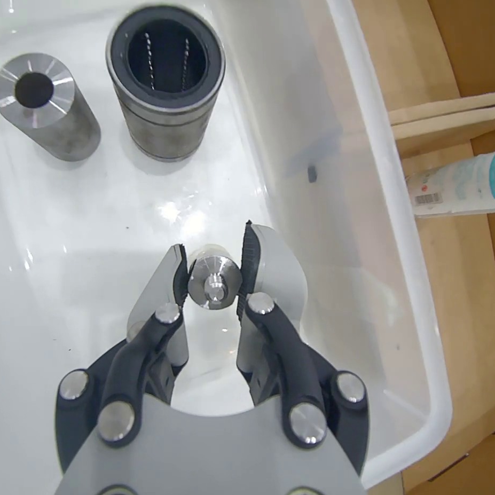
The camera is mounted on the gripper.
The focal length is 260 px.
[request] Is there more horizontal room between the bin seen at <403, 273> and the left edge of the photo than between it and the right edge?
A. no B. yes
[reply] B
[request] In a mirrored, selfie-style preview of this shot, which way from the bottle seen at <477, 179> is the plain steel bushing: left or right?
A. right B. left
[reply] A
[request] If the plain steel bushing and the bottle seen at <477, 179> were accidentally swapped, on which side of the plain steel bushing would the bottle seen at <477, 179> then be, right or left?
A. left B. right
[reply] A
